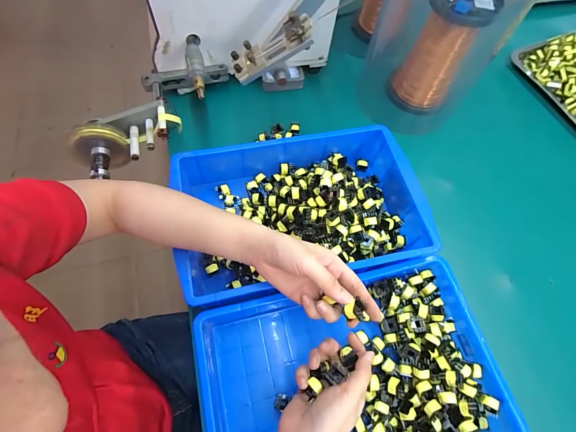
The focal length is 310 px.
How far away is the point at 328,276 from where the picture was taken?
31.2cm

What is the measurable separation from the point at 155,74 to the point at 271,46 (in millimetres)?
249

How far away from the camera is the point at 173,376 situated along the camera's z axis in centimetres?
52.0

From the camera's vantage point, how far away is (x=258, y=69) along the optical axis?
0.458 meters

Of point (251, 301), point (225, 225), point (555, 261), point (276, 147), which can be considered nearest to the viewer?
point (225, 225)

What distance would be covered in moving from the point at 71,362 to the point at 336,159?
0.427 metres

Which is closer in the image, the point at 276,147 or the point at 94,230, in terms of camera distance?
the point at 94,230

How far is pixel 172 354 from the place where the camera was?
0.534 metres

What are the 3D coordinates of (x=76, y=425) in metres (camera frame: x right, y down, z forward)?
(-0.190, 0.188, 0.276)

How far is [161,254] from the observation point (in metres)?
1.231

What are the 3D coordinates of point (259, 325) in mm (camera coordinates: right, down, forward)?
(-42, 160, 450)

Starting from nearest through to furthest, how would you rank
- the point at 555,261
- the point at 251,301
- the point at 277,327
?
the point at 251,301
the point at 277,327
the point at 555,261

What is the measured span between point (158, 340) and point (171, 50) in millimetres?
510

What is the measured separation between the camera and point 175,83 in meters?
0.591

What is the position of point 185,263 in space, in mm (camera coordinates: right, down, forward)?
(-130, 60, 392)

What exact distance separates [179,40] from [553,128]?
30.49 inches

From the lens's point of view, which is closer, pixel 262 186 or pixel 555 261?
pixel 262 186

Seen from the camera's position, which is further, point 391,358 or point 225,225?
point 391,358

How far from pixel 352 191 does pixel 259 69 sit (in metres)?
0.229

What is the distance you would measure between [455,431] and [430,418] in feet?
0.129

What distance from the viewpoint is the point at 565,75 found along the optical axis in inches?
25.75

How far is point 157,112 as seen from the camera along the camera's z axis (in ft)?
1.762

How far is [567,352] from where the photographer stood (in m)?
0.572
